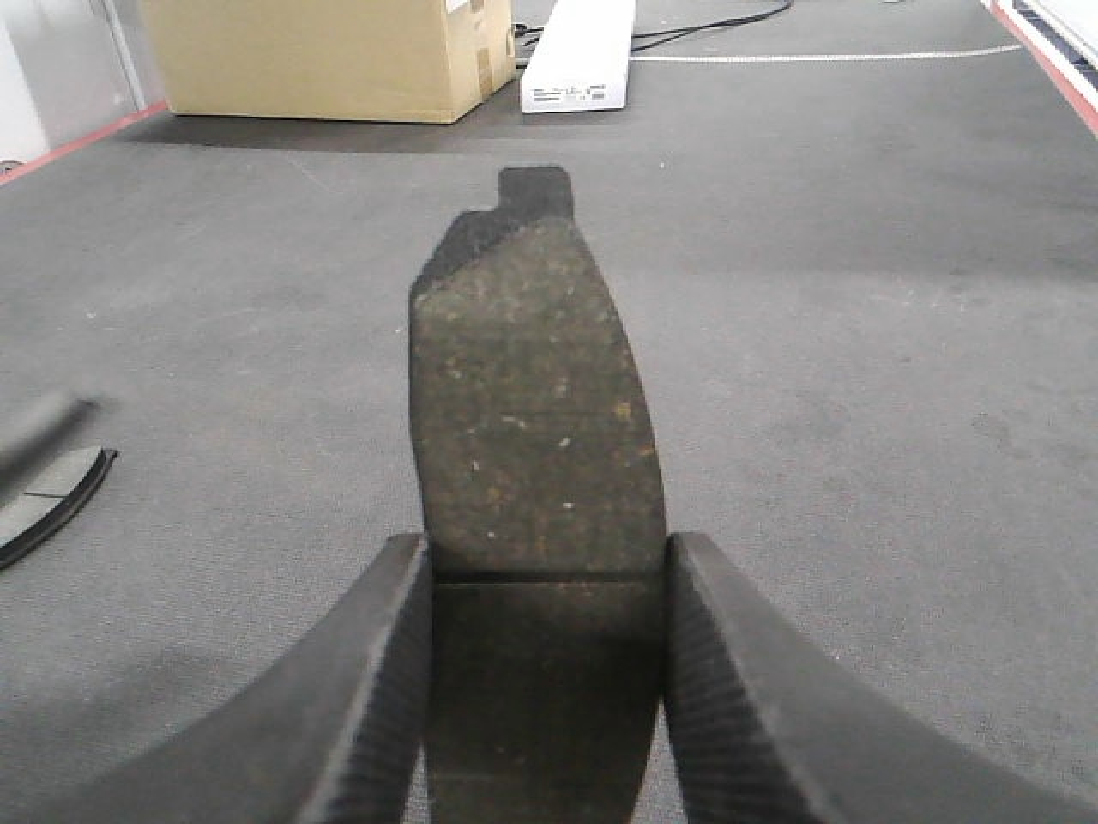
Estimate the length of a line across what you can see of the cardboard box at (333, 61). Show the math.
True size ≈ 50.8 cm
Opposite edges: (158, 61), (513, 61)
Size in pixels = 513 - 158 = 355 px
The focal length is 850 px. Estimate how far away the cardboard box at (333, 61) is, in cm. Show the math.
Distance from the camera = focal length * true size / size in pixels = 850 * 50.8 / 355 = 121.6 cm
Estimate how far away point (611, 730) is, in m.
0.120
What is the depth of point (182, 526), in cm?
49.9
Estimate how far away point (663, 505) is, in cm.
11.6
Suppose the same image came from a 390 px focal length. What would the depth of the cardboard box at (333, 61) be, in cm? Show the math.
Distance from the camera = focal length * true size / size in pixels = 390 * 50.8 / 355 = 55.8 cm
